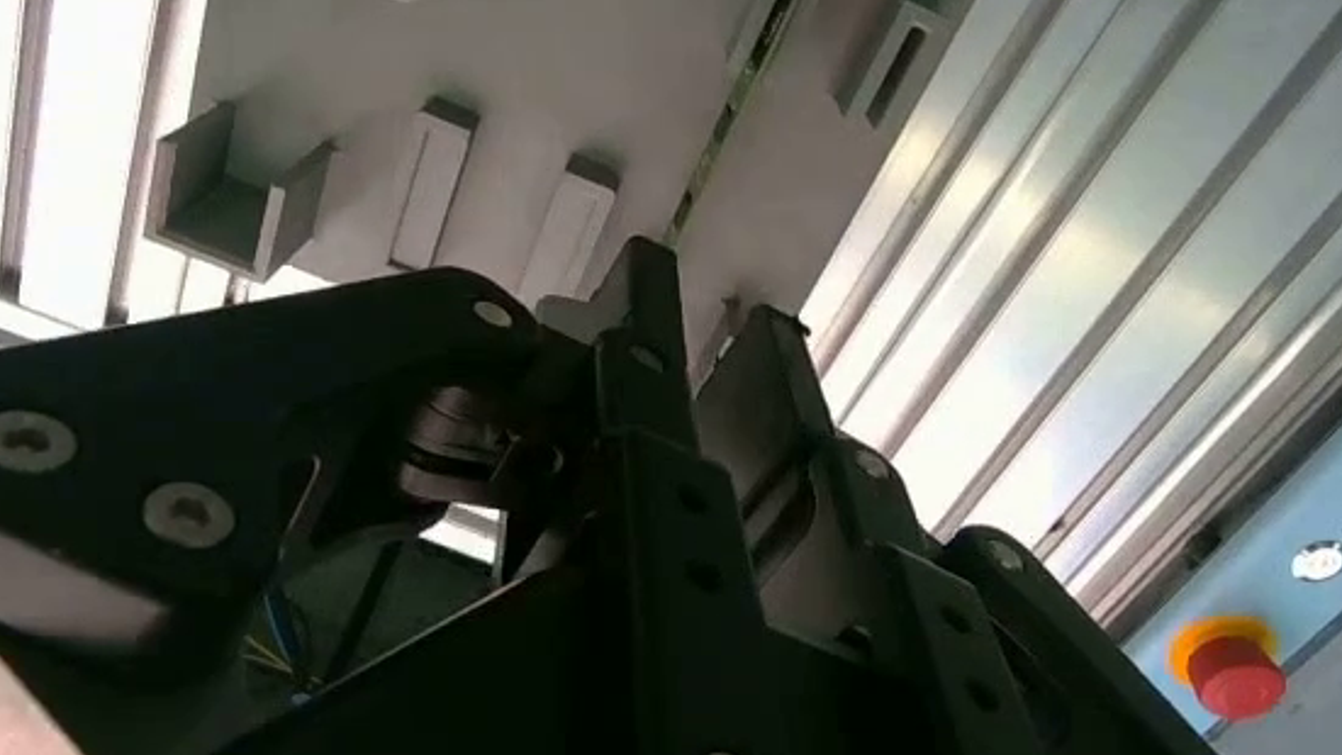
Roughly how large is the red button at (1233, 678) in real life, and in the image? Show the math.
Real size ≈ 2.7 cm
Edge pixels: (1206, 706), (1261, 651)
Apparent size = √((1261 − 1206)² + (706 − 651)²) = 78 px
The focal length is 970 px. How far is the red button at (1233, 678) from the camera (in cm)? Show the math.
Distance from the camera = focal length × real size / apparent size = 970 × 2.7 / 78 = 33.6 cm
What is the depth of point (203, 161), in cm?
29.3
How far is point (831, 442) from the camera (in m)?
0.128
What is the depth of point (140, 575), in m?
0.066
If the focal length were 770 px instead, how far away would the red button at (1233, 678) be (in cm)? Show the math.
Distance from the camera = focal length × real size / apparent size = 770 × 2.7 / 78 = 26.7 cm
